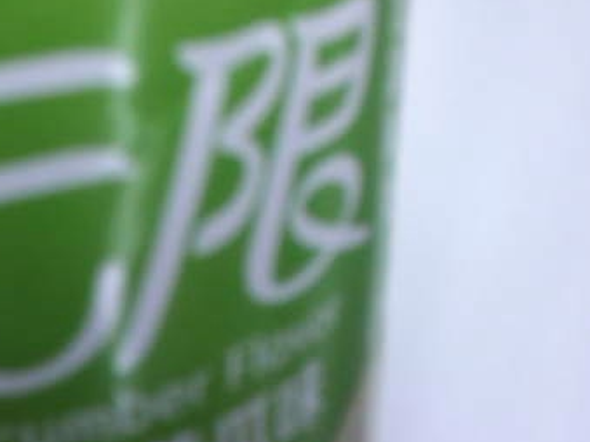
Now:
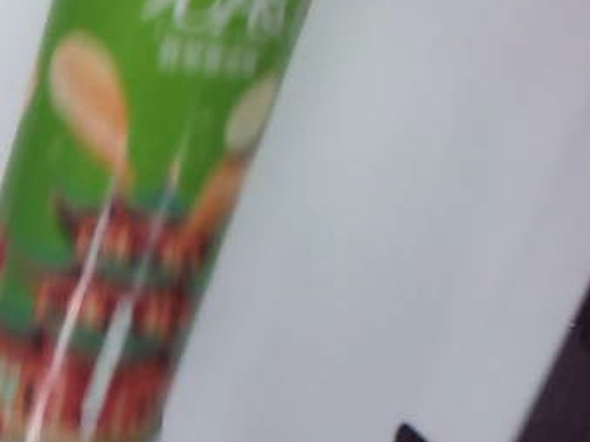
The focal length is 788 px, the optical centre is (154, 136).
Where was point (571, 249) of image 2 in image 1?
out of view
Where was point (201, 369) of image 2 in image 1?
out of view
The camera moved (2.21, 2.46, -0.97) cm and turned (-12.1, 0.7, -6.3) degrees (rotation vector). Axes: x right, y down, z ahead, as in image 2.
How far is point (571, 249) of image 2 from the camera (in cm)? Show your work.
Same point in image 1: out of view, so can't triangulate
Depth by eye ≈ 24.0 cm
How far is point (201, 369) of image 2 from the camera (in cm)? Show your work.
Same point in image 1: out of view, so can't triangulate
Depth by eye ≈ 26.0 cm
